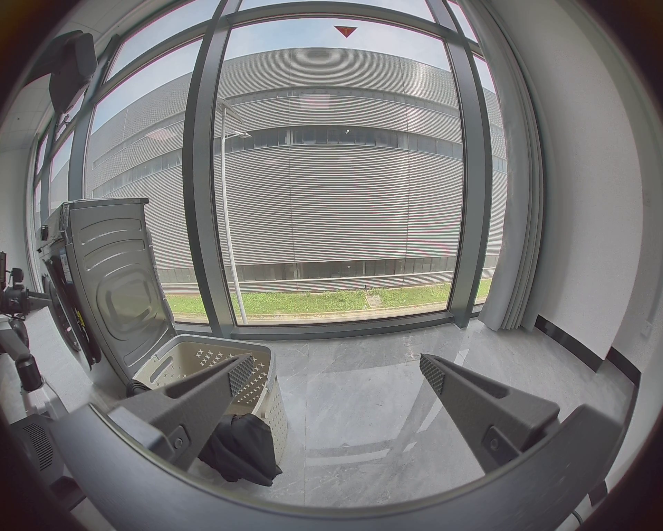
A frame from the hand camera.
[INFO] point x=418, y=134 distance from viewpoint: 30 in.
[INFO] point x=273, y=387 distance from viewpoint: 15 in.
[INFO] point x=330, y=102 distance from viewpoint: 27 in.
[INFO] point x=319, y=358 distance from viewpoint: 33 in.
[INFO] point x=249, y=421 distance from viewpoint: 9 in.
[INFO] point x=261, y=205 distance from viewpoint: 32 in.
